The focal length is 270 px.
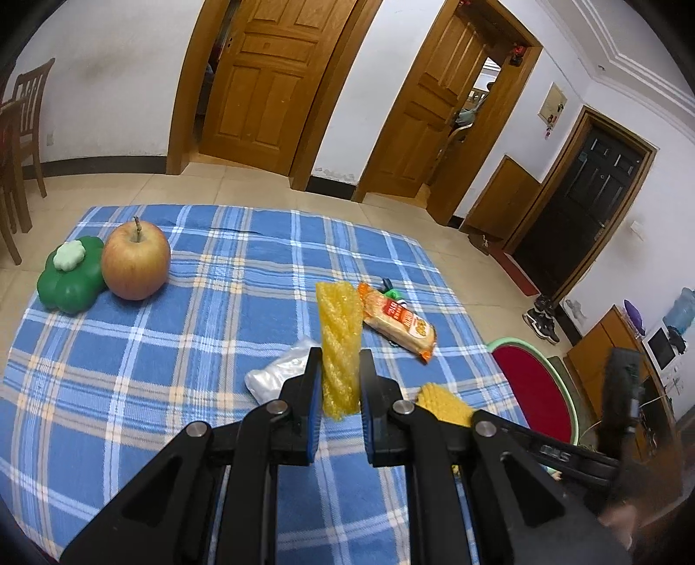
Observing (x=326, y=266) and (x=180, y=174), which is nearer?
(x=326, y=266)

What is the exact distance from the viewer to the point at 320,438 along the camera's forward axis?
17.2 cm

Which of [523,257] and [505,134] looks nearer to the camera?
[505,134]

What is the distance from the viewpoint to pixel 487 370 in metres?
0.288

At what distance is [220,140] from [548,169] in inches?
122.25

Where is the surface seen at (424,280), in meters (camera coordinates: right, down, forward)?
(0.116, -0.010, 0.378)

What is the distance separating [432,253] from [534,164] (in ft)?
5.282

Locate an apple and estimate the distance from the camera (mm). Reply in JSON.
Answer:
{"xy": [136, 261], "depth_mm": 161}

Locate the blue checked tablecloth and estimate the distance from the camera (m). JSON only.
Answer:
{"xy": [196, 330], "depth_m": 0.195}

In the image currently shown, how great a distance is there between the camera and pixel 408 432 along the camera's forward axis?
0.224ft

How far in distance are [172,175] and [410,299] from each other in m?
1.759

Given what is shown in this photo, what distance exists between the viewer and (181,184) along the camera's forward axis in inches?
52.41

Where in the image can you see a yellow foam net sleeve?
(339,343)

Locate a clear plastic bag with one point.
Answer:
(278, 370)

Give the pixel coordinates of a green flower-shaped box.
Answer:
(72, 274)

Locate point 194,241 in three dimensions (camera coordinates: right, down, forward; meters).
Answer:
(-0.170, -0.052, 0.266)

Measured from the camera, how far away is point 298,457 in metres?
0.063

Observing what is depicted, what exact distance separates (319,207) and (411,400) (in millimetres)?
1584

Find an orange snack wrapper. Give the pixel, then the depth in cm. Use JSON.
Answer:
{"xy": [398, 322], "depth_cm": 26.1}

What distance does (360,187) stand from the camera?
185.0 cm

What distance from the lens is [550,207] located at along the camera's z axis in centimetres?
213.9

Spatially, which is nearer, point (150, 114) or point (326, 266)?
point (326, 266)

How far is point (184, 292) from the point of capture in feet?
0.711
